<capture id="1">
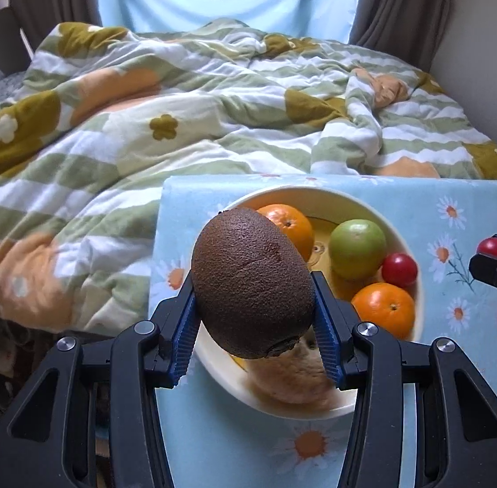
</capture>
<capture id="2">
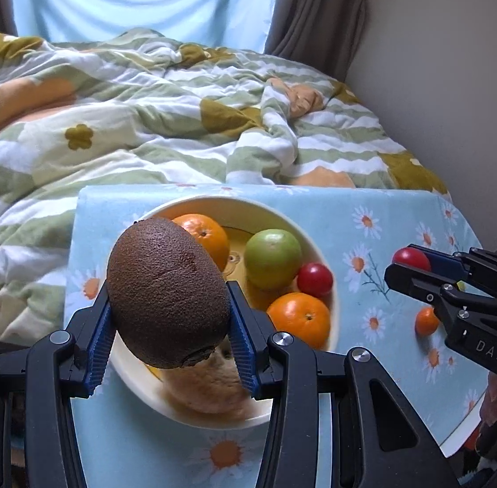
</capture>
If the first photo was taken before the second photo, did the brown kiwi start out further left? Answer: No
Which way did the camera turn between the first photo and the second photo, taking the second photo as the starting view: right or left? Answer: Left
